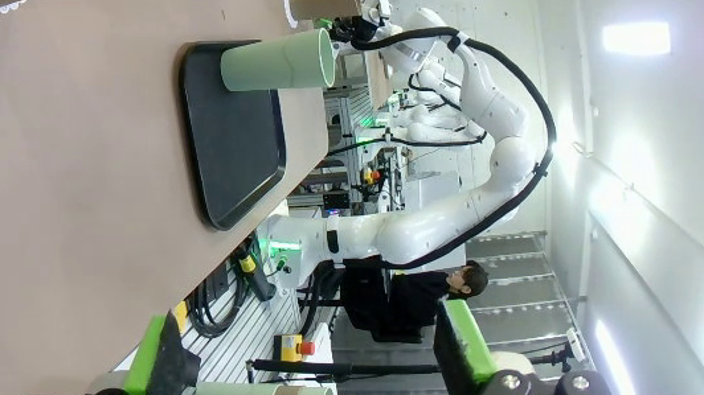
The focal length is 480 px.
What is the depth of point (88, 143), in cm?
42.8
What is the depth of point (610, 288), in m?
3.328
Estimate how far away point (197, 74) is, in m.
0.639
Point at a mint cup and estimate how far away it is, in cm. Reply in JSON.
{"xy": [298, 60], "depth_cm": 65.3}
